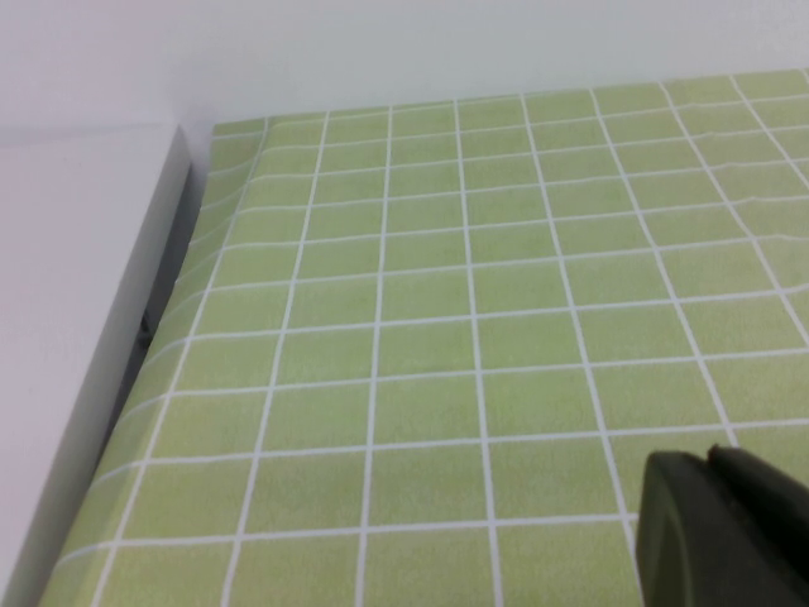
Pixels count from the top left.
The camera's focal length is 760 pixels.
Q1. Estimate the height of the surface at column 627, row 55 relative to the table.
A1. About 27 mm

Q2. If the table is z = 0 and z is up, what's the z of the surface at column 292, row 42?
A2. About 60 mm

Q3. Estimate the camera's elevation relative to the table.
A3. About 289 mm

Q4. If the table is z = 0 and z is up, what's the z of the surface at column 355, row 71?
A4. About 34 mm

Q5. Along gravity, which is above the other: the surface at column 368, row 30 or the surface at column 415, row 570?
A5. The surface at column 368, row 30

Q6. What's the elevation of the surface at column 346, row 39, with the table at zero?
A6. About 59 mm

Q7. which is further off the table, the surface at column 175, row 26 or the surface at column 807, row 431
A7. The surface at column 175, row 26

